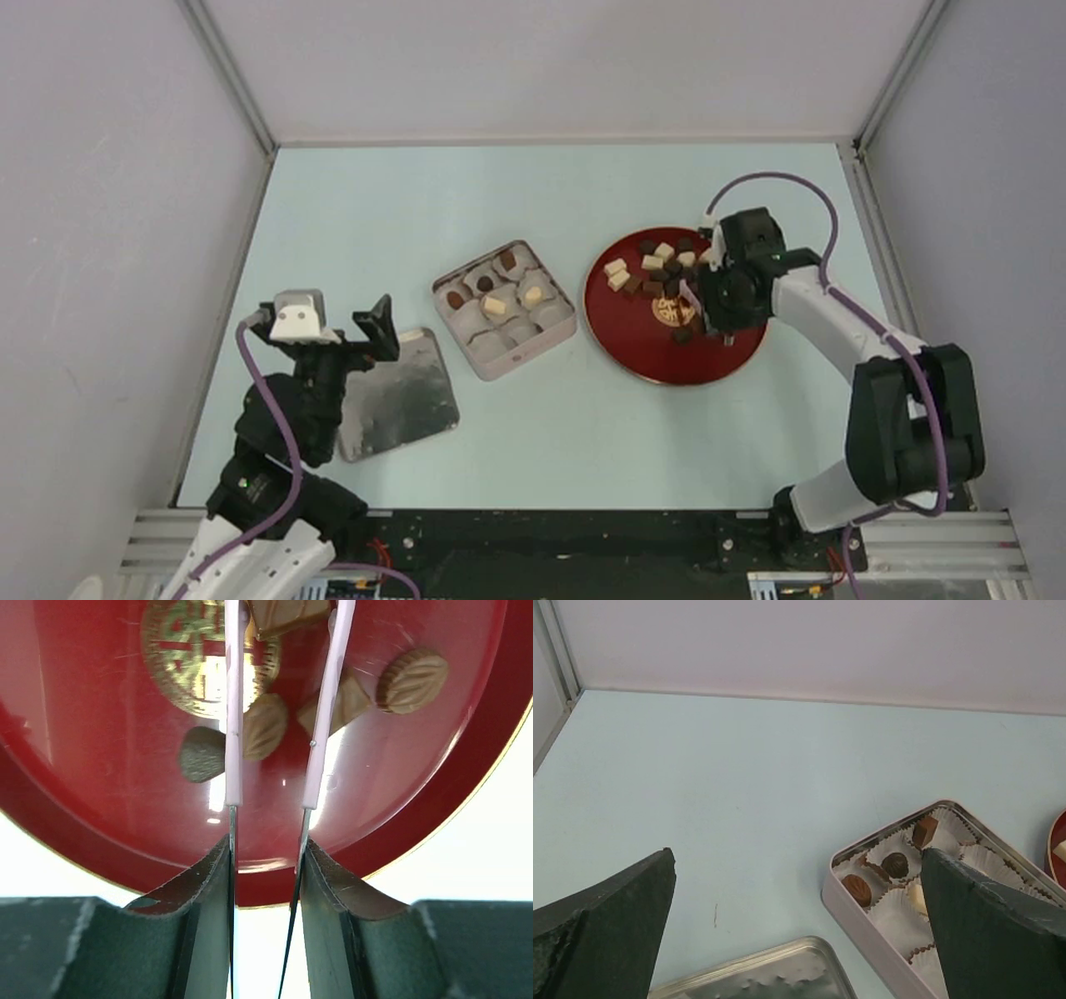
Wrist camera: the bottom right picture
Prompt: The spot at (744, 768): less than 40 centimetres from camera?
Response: No

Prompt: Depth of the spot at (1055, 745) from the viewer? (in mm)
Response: Somewhere near 664 millimetres.

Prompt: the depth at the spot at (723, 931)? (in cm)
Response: Approximately 39.9 centimetres.

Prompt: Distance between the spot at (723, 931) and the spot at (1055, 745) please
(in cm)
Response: Looks like 58.4 centimetres.

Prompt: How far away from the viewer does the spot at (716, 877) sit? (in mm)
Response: Somewhere near 441 millimetres.

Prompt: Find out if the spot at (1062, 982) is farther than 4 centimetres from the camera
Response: Yes

